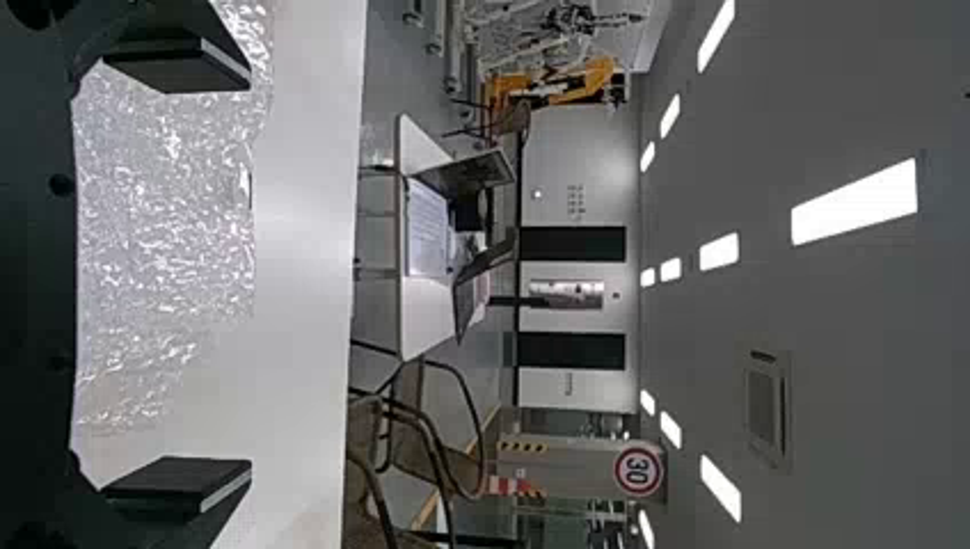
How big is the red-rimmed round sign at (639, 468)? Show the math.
True size ≈ 42.8 cm
Edge pixels: (639, 449), (639, 497)
Size in the image = 497 - 449 = 48 px
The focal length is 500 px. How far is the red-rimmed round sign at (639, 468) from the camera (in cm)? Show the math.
Distance = focal length * true size / size in the image = 500 * 42.8 / 48 = 445.8 cm
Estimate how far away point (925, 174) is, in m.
2.25
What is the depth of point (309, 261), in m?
0.53
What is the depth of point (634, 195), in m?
7.45
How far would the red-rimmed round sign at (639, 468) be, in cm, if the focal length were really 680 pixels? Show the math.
Distance = focal length * true size / size in the image = 680 * 42.8 / 48 = 606.3 cm
